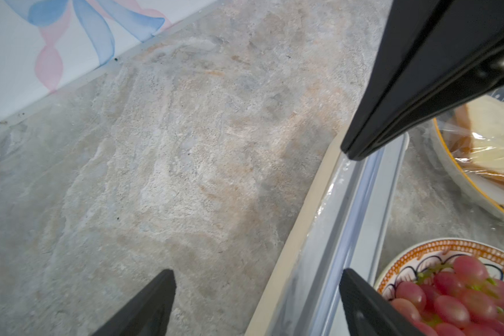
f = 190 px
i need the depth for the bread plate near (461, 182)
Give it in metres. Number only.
0.196
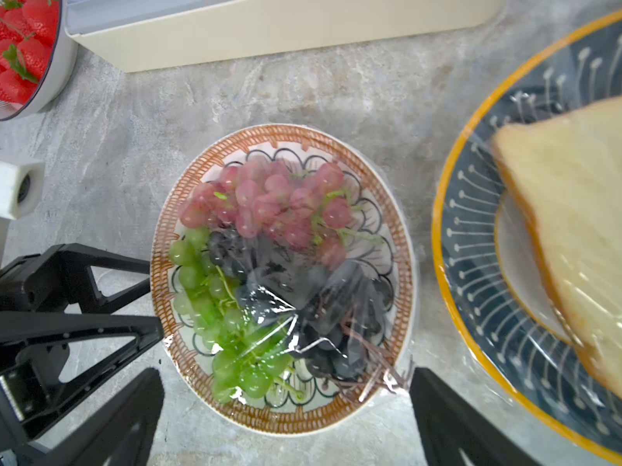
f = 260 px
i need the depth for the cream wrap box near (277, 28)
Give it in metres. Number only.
0.203
